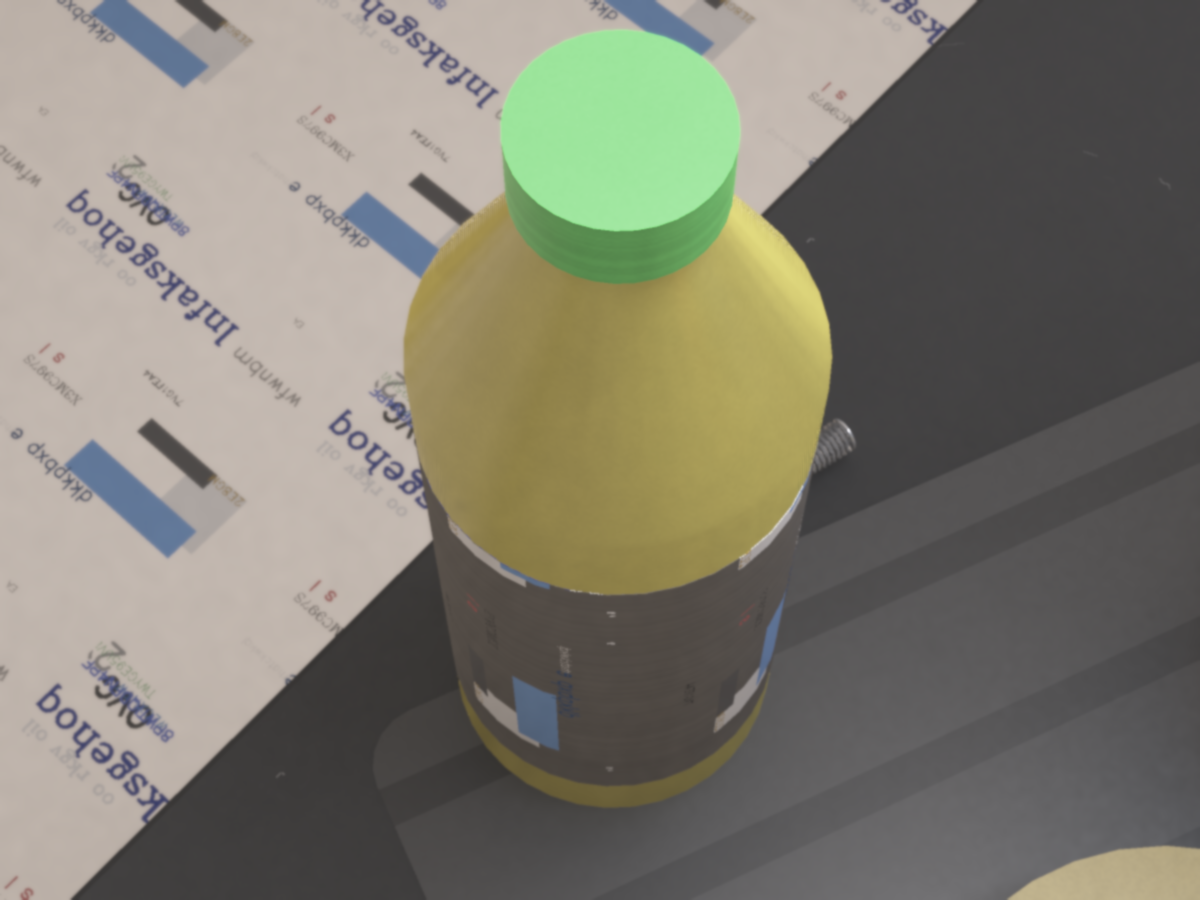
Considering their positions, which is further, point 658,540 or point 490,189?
point 490,189

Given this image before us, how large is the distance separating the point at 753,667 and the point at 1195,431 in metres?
0.132

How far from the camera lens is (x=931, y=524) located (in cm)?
45.7

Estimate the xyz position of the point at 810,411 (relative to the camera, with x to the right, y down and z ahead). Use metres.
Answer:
(0.031, -0.006, 0.316)

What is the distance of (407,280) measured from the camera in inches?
57.75

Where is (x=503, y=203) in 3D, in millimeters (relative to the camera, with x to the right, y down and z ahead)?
(-13, -34, 300)

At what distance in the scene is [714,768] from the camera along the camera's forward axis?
431 mm

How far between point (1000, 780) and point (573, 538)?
0.158 m

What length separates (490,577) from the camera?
33.9 cm

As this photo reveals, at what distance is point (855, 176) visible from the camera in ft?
1.623

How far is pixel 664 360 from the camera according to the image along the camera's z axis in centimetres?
29.1

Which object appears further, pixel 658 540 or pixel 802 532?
pixel 802 532

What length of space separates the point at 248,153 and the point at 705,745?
116.1 cm

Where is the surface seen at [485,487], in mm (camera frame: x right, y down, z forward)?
(-16, 5, 311)

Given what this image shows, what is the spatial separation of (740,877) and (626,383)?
0.536 feet

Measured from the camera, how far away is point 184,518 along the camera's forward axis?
139.1cm

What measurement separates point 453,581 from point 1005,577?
141mm

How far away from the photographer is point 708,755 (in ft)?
1.373

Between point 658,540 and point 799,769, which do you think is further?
point 799,769

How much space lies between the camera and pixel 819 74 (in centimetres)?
153.9

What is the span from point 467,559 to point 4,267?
1.202m

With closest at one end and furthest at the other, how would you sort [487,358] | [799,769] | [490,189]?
1. [487,358]
2. [799,769]
3. [490,189]

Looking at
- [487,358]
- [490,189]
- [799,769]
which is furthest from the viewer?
[490,189]
